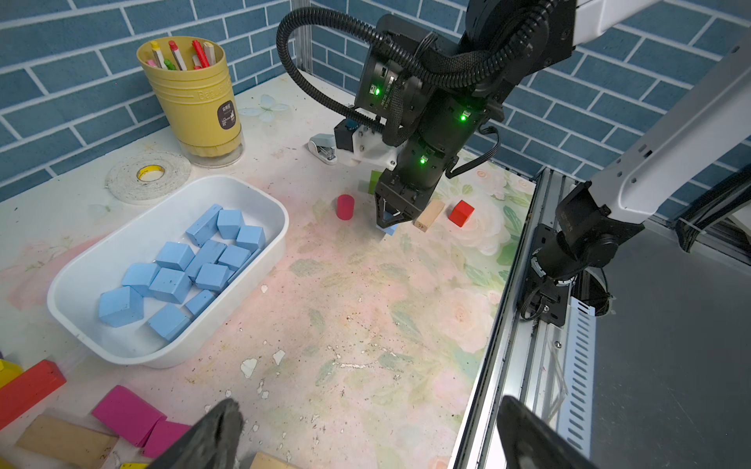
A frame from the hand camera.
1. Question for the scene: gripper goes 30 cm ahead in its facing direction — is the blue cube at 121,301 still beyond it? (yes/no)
no
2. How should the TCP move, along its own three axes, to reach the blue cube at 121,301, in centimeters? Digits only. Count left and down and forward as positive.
(+28.2, +9.6, +18.3)
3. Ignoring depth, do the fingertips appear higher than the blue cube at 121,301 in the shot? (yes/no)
no
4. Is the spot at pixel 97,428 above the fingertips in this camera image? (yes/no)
no
